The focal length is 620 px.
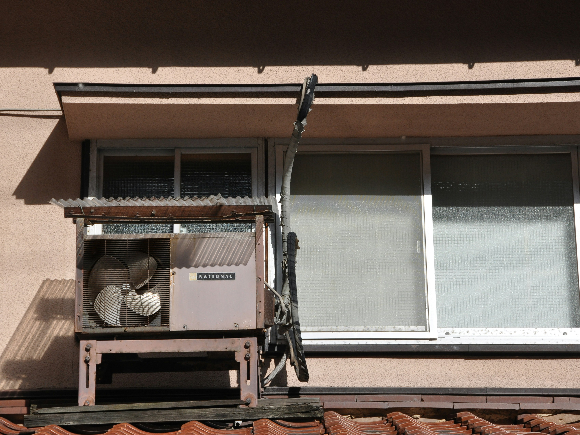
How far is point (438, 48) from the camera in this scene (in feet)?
19.5

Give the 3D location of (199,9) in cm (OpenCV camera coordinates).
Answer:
(-88, -200, 598)

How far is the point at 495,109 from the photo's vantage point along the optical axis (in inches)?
220

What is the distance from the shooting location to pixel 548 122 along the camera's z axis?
19.2 ft

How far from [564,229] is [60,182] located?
15.8 ft

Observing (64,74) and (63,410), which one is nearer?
(63,410)

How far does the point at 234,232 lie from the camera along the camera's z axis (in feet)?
15.6

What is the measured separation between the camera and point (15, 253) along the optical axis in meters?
5.64

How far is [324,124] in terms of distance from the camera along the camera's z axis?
229 inches

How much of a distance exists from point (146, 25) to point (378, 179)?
8.83ft

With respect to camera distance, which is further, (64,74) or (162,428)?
(64,74)

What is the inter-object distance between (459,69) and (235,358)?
3.39m

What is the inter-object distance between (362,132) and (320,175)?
0.58 metres

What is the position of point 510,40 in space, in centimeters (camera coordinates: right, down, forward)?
(210, -169, 597)

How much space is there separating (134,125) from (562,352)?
14.4 feet

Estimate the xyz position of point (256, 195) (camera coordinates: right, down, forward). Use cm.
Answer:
(-32, -21, 590)

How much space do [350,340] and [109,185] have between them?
2.74 metres

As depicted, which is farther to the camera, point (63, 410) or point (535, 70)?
point (535, 70)

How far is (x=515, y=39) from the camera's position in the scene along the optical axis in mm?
5967

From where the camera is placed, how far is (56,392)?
5.24 metres

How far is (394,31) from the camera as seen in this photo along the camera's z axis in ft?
19.6
